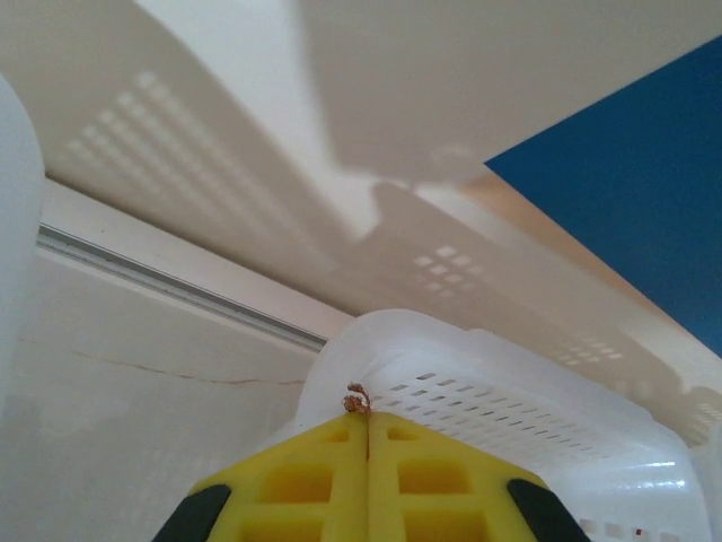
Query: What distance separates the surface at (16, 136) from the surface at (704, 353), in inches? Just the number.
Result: 12.7
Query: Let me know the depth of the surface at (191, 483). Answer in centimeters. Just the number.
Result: 18.3
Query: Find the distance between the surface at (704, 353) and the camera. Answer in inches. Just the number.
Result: 9.9
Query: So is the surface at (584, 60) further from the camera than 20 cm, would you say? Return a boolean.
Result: False
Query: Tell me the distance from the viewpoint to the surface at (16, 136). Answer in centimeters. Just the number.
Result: 8.5
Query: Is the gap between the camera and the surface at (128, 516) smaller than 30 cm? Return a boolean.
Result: True
